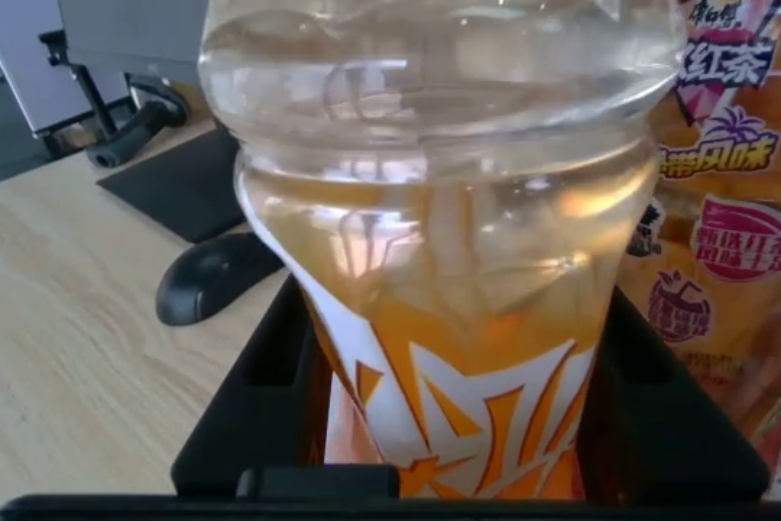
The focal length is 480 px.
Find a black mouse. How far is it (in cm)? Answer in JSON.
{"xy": [214, 272], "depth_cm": 29.8}
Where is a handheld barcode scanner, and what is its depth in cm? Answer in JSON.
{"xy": [671, 465], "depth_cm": 6.5}
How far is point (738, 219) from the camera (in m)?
0.086
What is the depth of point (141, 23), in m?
0.405
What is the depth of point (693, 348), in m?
0.107
